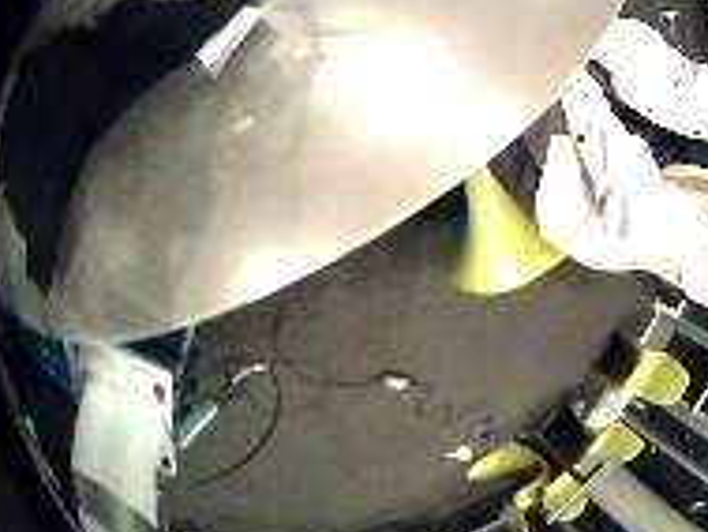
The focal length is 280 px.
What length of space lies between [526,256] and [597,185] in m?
0.30

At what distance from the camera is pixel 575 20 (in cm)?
11.5

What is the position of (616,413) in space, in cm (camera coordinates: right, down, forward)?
(260.0, 182.0, 198.7)

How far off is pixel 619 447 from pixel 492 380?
6.046 feet

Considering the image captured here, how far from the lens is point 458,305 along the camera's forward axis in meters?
1.16

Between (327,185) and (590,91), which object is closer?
(327,185)

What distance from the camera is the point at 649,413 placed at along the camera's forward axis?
192.7 centimetres

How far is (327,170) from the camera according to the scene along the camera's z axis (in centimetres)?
14.9

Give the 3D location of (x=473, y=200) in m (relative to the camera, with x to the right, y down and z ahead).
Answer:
(0.251, -0.142, 0.562)

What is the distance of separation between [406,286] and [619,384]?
7.019ft

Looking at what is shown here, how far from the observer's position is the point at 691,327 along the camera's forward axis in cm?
145.2

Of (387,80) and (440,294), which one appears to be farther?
(440,294)

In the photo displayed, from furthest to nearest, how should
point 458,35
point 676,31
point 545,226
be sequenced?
1. point 676,31
2. point 545,226
3. point 458,35

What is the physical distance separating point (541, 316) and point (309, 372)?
1222 millimetres

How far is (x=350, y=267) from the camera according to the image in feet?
3.29

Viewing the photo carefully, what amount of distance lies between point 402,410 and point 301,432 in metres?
0.50

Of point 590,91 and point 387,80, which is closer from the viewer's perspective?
point 387,80

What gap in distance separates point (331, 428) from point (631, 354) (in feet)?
7.61

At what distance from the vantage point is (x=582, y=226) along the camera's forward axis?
1.240 ft

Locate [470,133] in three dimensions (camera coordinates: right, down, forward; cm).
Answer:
(6.5, -8.2, 15.0)

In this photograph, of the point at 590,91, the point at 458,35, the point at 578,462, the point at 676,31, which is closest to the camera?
the point at 458,35

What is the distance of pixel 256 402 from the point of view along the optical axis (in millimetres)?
1192

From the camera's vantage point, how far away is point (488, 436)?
1.76 meters
